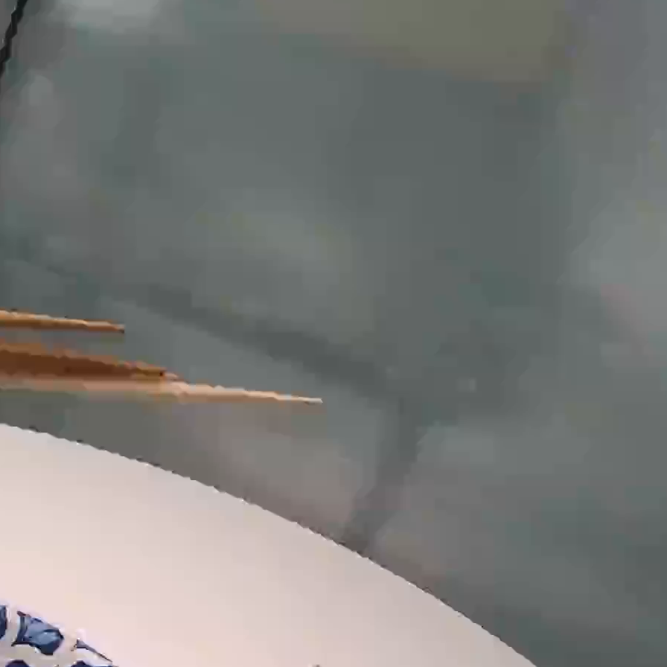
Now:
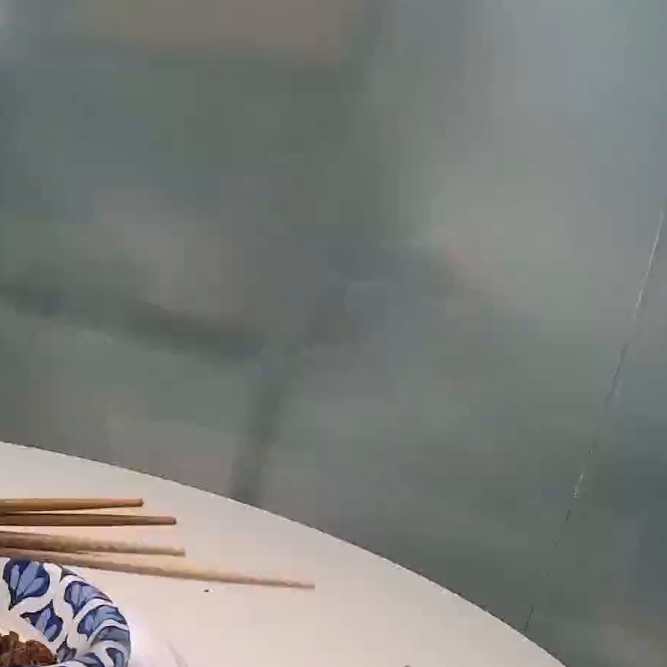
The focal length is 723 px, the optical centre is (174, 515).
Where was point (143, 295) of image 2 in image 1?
[277, 310]
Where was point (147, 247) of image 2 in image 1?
[288, 259]
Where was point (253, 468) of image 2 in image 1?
[372, 515]
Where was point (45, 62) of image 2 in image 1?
[204, 49]
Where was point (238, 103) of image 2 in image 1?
[408, 113]
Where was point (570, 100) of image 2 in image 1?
out of view
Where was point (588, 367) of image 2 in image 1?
out of view
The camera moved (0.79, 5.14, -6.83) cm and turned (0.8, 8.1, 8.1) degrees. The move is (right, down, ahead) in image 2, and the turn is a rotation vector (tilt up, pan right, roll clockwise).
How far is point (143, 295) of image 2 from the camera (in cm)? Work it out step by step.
In image 1: (277, 310)
Lens distortion: small
With the camera's turn undone = (277, 310) rotated by (-0.8, -8.1, -8.1) degrees = (145, 317)
Parallax in y = 317 − 295 = 22 px
Pixels from centre = 317 − 515 = -198 px
Depth = (focal length × move down − pixels from centre × move ahead) ÷ parallax = (723 × 5.14 − (-198) × (-6.83)) ÷ 22 = (3716.22 − 1352.34) ÷ 22 = 2363.88 ÷ 22 = 107.4 cm
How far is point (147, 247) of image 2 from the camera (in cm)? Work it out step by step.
In image 1: (288, 259)
Lens distortion: small
With the camera's turn undone = (288, 259) rotated by (-0.8, -8.1, -8.1) degrees = (149, 266)
Parallax in y = 266 − 247 = 19 px
Pixels from centre = 266 − 515 = -249 px
Depth = (focal length × move down − pixels from centre × move ahead) ÷ parallax = (723 × 5.14 − (-249) × (-6.83)) ÷ 19 = (3716.22 − 1700.67) ÷ 19 = 2015.55 ÷ 19 = 106.1 cm
